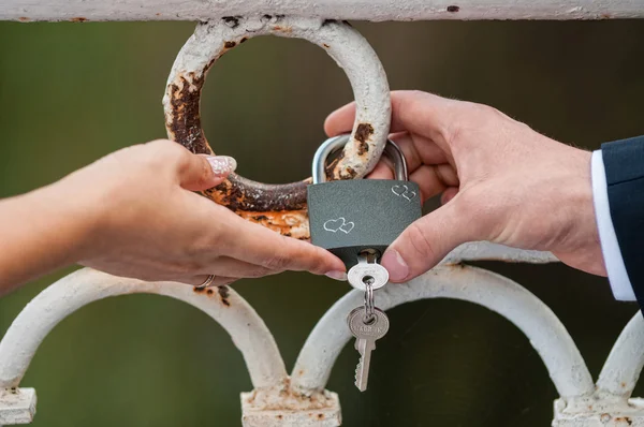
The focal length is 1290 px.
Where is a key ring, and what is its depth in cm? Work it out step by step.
Position in the image: (368, 304)
Edges: (368, 322), (369, 283)
Apparent size = sqrt((369 - 368)**2 + (322 - 283)**2) = 39 px
True size ~ 2.0 cm
Distance from the camera = focal length * true size / apparent size = 1290 * 2.0 / 39 = 66.2 cm
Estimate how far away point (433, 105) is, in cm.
74.8
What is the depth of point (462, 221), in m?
0.697
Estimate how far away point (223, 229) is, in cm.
65.0
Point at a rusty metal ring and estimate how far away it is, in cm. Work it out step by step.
Position in the image: (288, 195)
Edges: (167, 84), (386, 135)
Apparent size = sqrt((386 - 167)**2 + (135 - 84)**2) = 225 px
True size ~ 12.2 cm
Distance from the camera = focal length * true size / apparent size = 1290 * 12.2 / 225 = 69.9 cm
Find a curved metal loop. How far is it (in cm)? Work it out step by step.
Position in the image: (462, 290)
Edges: (313, 328), (562, 326)
Apparent size = sqrt((562 - 313)**2 + (328 - 326)**2) = 249 px
True size ~ 14.3 cm
Distance from the camera = focal length * true size / apparent size = 1290 * 14.3 / 249 = 74.1 cm
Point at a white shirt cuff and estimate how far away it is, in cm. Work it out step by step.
Position in the image: (609, 233)
Edges: (593, 152), (623, 300)
Apparent size = sqrt((623 - 593)**2 + (300 - 152)**2) = 151 px
True size ~ 8.0 cm
Distance from the camera = focal length * true size / apparent size = 1290 * 8.0 / 151 = 68.3 cm
